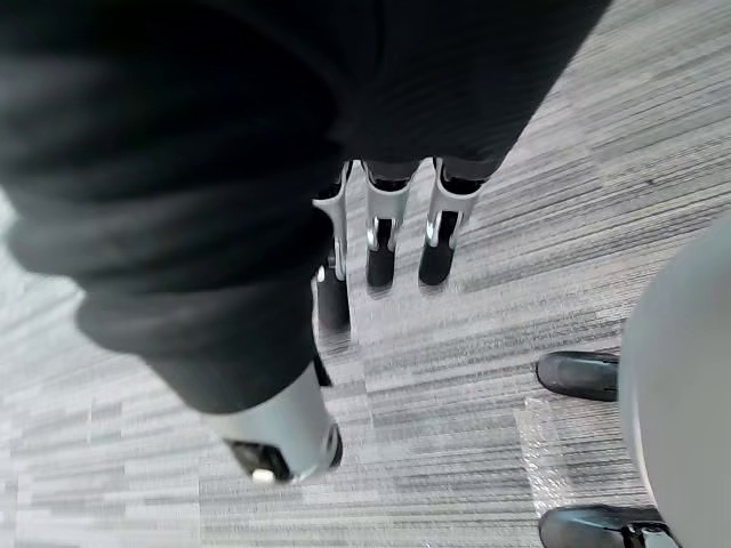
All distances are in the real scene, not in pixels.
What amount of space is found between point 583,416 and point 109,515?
127.6cm

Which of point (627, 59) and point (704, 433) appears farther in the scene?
point (627, 59)

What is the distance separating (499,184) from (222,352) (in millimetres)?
648

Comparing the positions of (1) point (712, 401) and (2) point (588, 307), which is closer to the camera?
(1) point (712, 401)

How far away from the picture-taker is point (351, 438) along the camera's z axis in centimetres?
67.2

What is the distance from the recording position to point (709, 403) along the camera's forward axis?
132mm

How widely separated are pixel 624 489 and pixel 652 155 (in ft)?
1.599

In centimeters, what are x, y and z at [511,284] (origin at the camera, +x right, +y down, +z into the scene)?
(25.8, -0.5, 57.9)

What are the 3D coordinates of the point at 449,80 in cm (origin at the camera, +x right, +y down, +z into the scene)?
(1.8, -4.0, 6.6)

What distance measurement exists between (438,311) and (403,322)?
69mm

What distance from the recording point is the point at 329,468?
96 mm

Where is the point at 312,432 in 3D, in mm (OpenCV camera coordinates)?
(-11, 36, 85)

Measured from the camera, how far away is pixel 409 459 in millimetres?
614

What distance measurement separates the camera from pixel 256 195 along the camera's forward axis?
5.3 centimetres

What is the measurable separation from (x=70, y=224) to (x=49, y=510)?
5.730 feet

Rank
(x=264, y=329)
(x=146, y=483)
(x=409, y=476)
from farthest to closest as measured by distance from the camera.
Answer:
(x=146, y=483), (x=409, y=476), (x=264, y=329)

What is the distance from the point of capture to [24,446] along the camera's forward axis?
4.448 ft

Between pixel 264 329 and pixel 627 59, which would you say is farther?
pixel 627 59

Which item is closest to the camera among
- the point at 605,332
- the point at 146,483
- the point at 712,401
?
the point at 712,401

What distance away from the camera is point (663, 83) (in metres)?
0.530

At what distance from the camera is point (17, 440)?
1.400 meters

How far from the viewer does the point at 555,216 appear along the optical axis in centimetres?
56.4

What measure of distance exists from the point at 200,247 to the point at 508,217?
62.6cm
